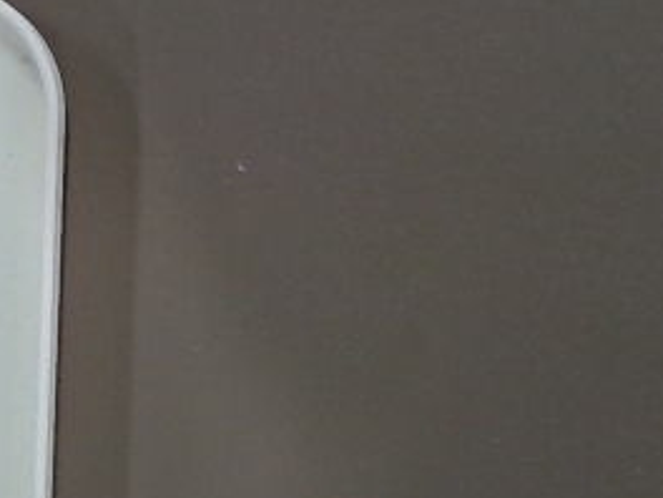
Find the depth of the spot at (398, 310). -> 287 mm
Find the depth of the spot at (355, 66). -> 285 mm
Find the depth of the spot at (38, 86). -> 302 mm
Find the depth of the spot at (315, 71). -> 287 mm
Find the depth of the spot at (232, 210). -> 294 mm
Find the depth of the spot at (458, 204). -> 282 mm
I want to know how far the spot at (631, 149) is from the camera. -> 272 mm
